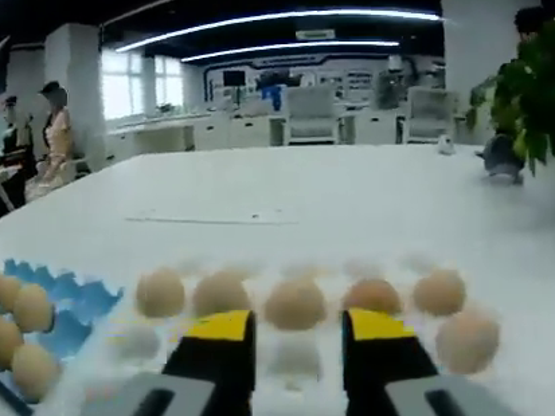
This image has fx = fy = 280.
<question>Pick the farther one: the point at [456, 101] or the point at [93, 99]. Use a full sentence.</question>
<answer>Checking the point at [456, 101] against the point at [93, 99], the farther from the camera turns out to be the point at [93, 99].</answer>
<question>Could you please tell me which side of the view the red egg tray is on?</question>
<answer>The left, but it's blue.</answer>
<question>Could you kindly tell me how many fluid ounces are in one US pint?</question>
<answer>16 US fluid ounces</answer>
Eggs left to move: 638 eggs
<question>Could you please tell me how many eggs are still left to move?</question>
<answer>There are 638 eggs left to move.</answer>
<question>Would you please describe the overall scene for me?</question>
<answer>A gripper is held over a white table with brown eggs in trays at the near edge. Green leaves hang at the right, and behind the table is a bright room with office chairs, desks and windows. A few people or figures can be seen towards the sides.</answer>
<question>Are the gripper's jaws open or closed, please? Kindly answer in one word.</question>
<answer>Open</answer>
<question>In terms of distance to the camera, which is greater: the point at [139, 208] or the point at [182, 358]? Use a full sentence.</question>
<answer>Seen from the camera, of the point at [139, 208] and the point at [182, 358] the further one is the point at [139, 208].</answer>
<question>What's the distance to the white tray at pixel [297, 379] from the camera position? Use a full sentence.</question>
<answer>The distance from the camera to the white tray at pixel [297, 379] is 0.13 meters.</answer>
